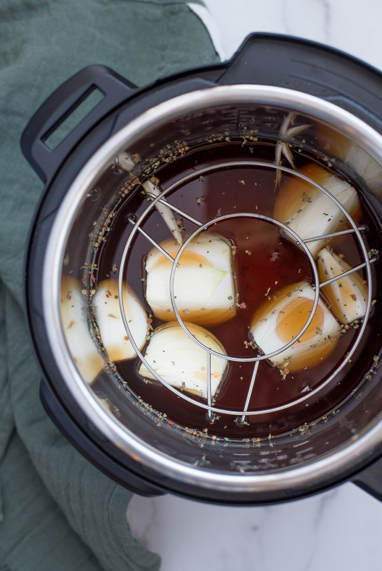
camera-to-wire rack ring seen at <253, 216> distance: 56.7 cm
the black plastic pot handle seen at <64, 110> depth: 46.9 cm
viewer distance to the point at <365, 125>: 47.1 cm
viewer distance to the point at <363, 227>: 57.1 cm
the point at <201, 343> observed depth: 57.4 cm
